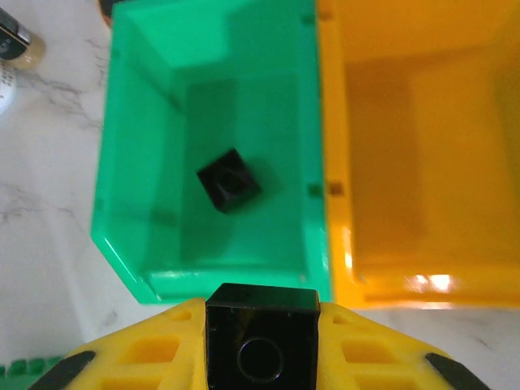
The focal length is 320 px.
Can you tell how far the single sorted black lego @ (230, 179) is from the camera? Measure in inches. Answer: 8.2
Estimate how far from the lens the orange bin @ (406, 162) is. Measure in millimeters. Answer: 207
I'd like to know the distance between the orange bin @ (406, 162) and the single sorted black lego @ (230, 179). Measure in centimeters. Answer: 11.5
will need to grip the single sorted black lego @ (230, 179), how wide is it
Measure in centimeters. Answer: 3.3
